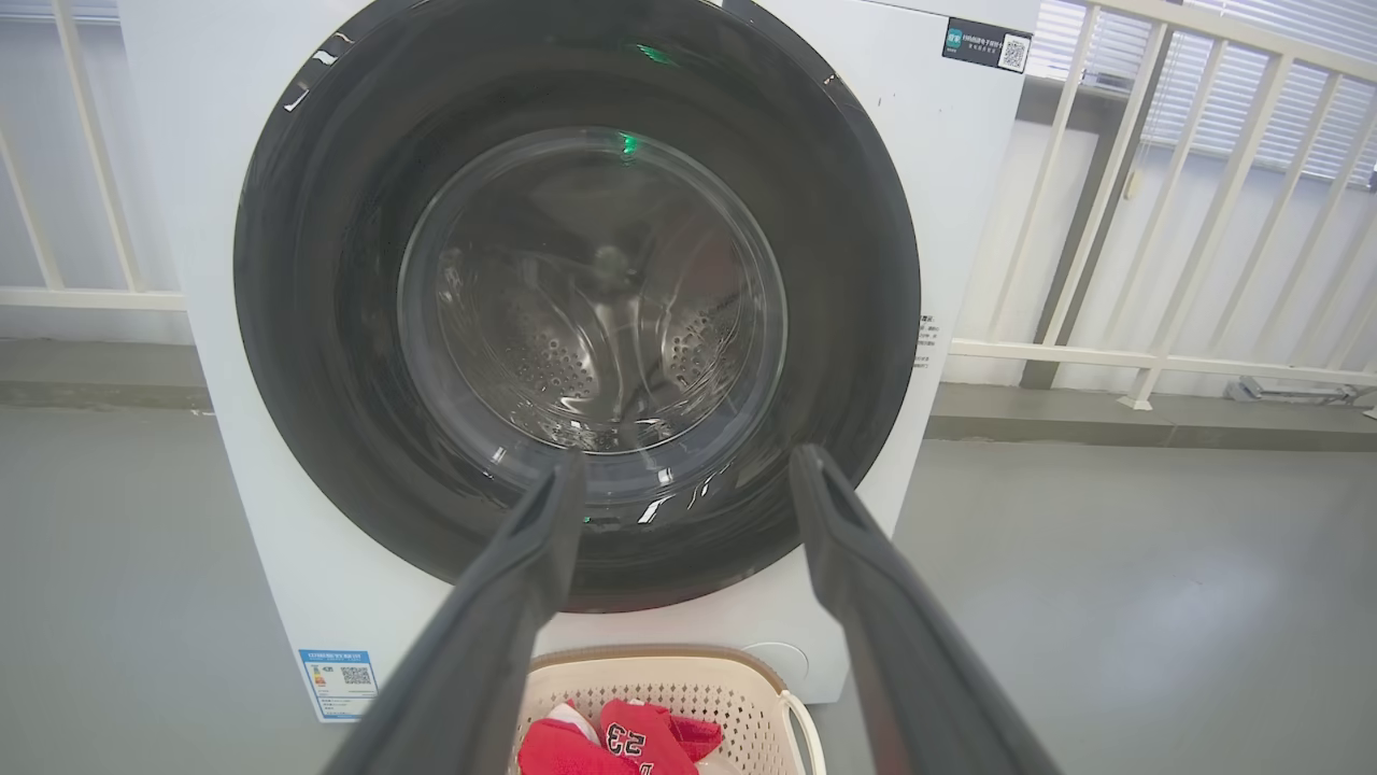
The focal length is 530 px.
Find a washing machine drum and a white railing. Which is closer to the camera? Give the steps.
Washing machine drum: pixel (576, 254), depth ≈ 42.7 cm
White railing: pixel (131, 297), depth ≈ 111.7 cm
Compare the depths: 42.7 < 111.7
Closer: washing machine drum
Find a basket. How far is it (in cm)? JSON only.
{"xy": [714, 685], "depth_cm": 56.6}
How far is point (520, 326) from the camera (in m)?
0.46
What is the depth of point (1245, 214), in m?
1.48
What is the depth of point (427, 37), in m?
0.29
